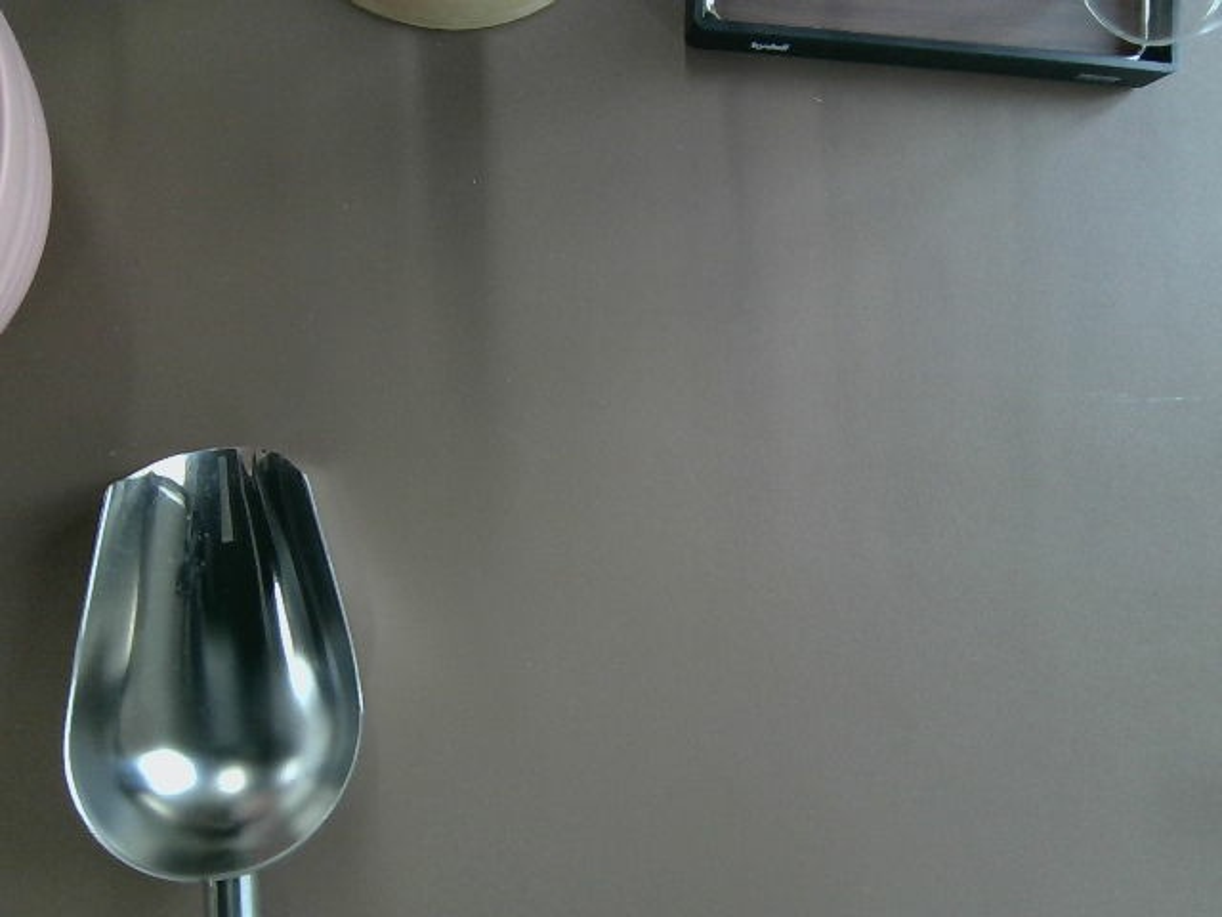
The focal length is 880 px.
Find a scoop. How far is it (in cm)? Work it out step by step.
Pixel: (214, 725)
Edges: (190, 879), (252, 450)
Size in pixels = √((252 - 190)² + (879 - 450)²) = 433 px
Real size ≈ 14.7 cm
Depth = focal length × real size / size in pixels = 880 × 14.7 / 433 = 29.9 cm
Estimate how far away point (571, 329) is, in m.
0.357
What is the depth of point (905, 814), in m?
0.376
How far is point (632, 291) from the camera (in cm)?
36.0
